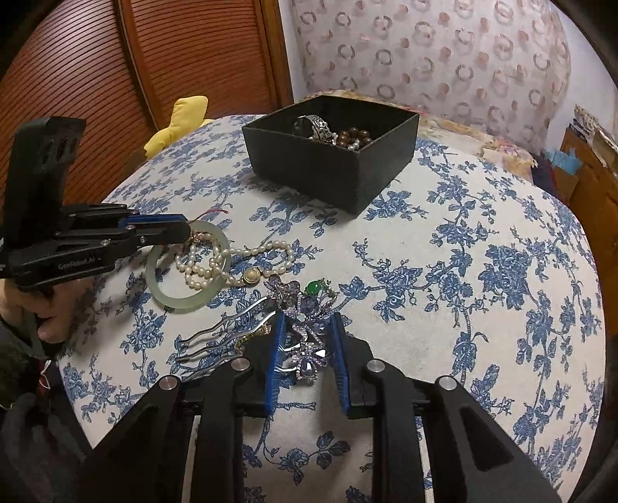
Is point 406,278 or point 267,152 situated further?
point 267,152

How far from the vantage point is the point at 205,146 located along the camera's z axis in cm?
32.3

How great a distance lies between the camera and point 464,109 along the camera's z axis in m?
1.28

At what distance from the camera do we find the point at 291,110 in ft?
0.75

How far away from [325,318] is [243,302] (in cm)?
5.5

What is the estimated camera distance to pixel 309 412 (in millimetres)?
105

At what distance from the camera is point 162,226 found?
0.15 meters

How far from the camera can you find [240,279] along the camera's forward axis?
15.9 cm

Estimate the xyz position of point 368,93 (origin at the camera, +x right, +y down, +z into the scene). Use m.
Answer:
(0.525, -1.448, 1.635)

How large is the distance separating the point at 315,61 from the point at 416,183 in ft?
7.25

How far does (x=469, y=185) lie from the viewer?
20.1 centimetres

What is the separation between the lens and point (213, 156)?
293mm

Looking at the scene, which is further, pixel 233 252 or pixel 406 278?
pixel 233 252

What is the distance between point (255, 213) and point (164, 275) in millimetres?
96

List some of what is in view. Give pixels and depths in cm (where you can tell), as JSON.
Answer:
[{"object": "pale green jade bangle", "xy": [182, 302]}, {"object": "yellow cloth", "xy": [182, 120], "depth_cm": 51.4}, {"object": "pearl strand", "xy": [247, 252]}, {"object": "black box", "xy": [328, 163], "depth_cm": 16.1}, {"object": "purple jewelled hair comb", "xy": [305, 341], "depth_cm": 12.1}]

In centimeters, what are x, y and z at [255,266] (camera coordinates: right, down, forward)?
(-3.7, 0.3, 16.6)

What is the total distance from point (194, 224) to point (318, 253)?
0.11m

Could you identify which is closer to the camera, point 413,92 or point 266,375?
point 266,375
